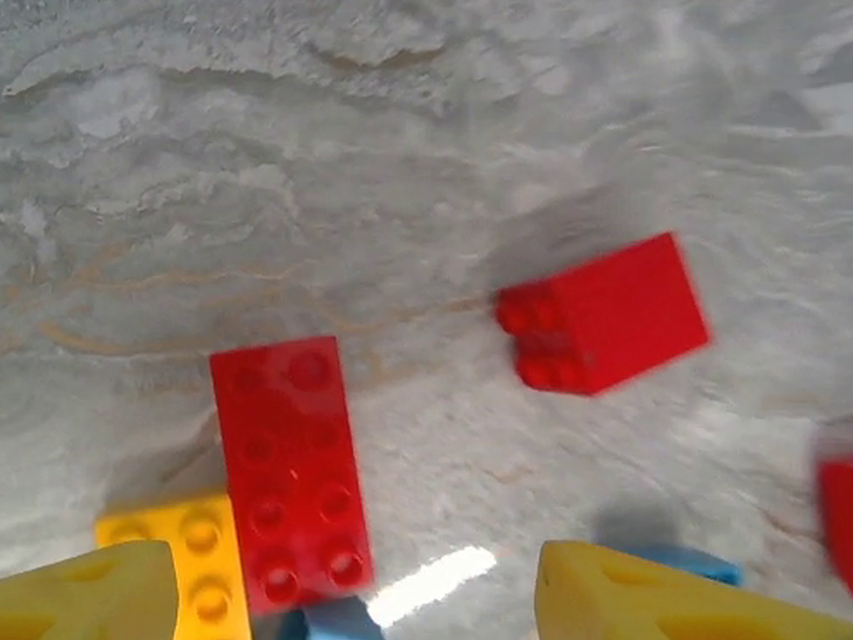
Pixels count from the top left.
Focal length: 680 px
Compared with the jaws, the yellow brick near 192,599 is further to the left in the image.
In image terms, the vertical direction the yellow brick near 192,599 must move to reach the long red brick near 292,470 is up.
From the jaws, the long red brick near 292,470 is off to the left as seen in the photo.
